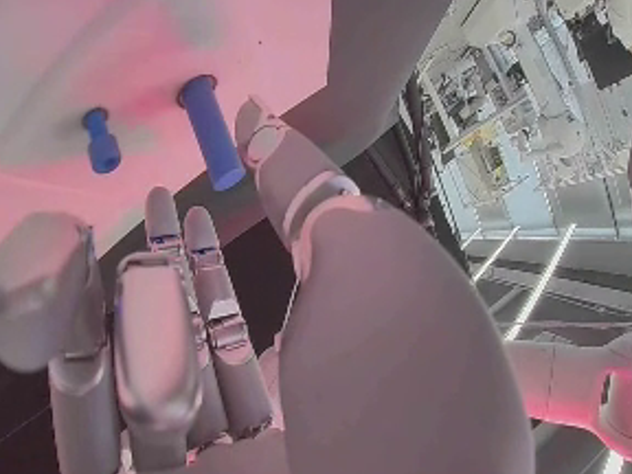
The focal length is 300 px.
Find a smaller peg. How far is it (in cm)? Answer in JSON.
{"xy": [99, 139], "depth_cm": 10.3}
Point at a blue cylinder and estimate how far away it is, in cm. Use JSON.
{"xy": [207, 130], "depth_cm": 13.2}
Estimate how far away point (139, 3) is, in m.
0.080
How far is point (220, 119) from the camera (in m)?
0.134
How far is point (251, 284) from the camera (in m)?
0.676
